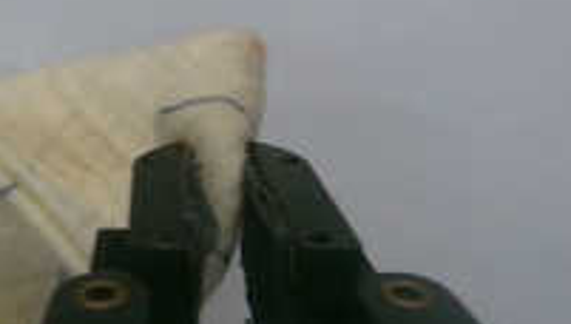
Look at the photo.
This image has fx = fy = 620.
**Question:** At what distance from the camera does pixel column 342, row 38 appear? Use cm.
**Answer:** Roughly 23.8 cm from the viewpoint.

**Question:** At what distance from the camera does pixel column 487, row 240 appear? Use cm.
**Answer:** Roughly 19.6 cm from the viewpoint.

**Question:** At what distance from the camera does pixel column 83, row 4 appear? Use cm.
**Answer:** Roughly 24.5 cm from the viewpoint.

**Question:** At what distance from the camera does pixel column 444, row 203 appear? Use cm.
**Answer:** Roughly 20.2 cm from the viewpoint.

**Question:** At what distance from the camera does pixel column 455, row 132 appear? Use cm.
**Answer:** Roughly 21.7 cm from the viewpoint.

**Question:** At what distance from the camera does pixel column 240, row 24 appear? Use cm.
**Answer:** Roughly 24.1 cm from the viewpoint.

